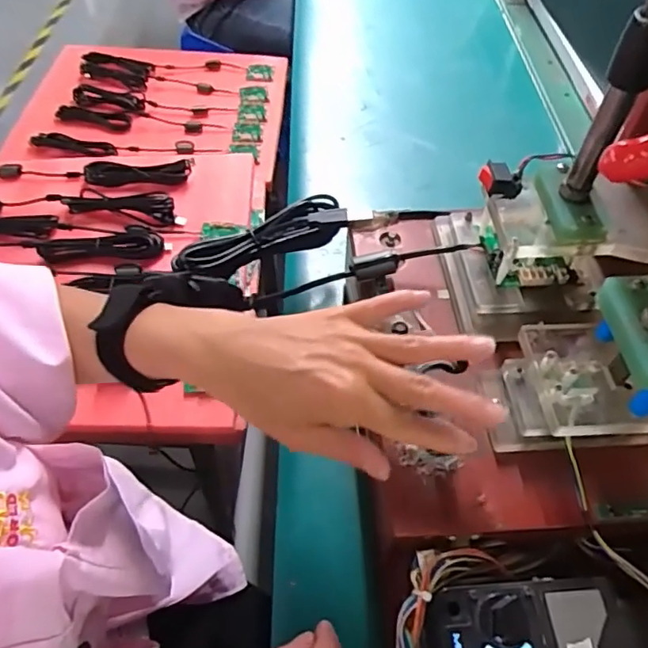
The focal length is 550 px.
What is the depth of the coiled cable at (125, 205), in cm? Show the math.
Edges: (61, 203), (174, 203)
Real size ≈ 15.3 cm
Size in pixels = 174 - 61 = 113 px
Depth = focal length · real size / size in pixels = 550 · 15.3 / 113 = 74.5 cm
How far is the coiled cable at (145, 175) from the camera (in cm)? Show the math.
Edges: (82, 174), (191, 172)
Real size ≈ 15.3 cm
Size in pixels = √((191 - 82)² + (174 - 172)²) = 109 px
Depth = focal length · real size / size in pixels = 550 · 15.3 / 109 = 77.2 cm
